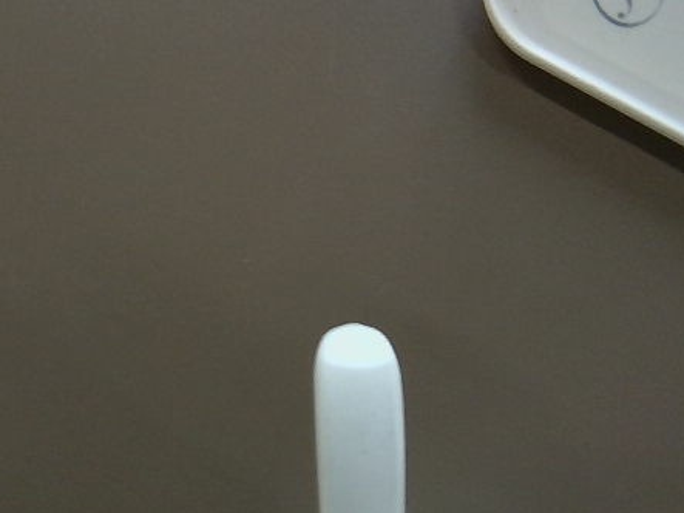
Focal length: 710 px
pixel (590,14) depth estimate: 25.6 centimeters.
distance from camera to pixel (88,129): 27.7 centimeters.
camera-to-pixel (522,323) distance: 25.8 centimeters.
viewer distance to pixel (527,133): 25.9 centimeters.
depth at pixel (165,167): 27.3 centimeters.
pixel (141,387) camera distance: 27.1 centimeters.
